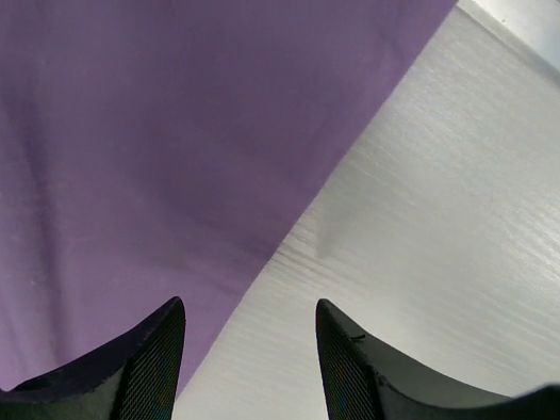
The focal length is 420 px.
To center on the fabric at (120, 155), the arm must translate left.
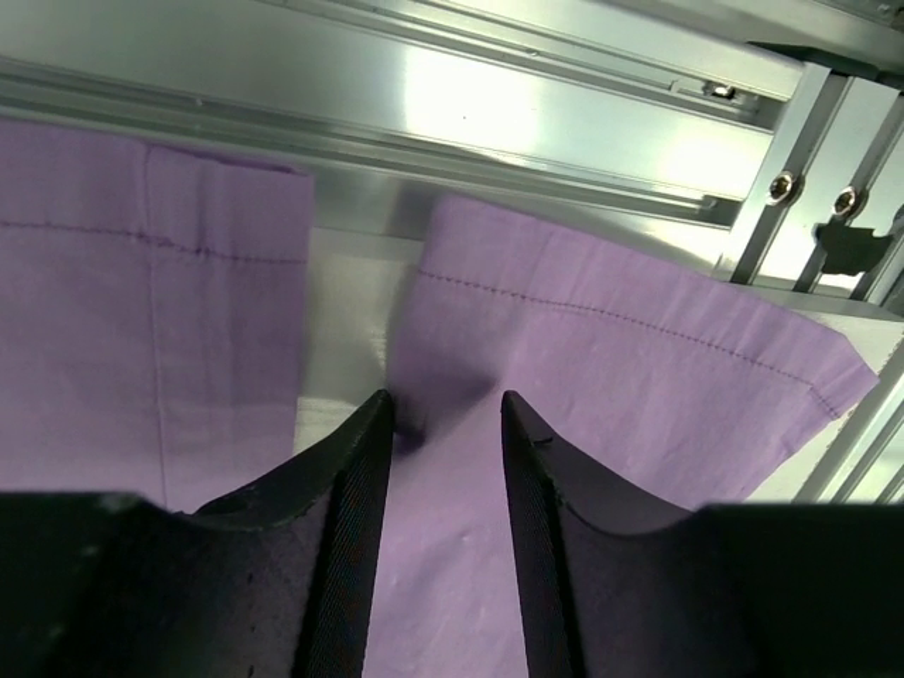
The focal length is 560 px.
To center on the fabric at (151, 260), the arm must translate left.
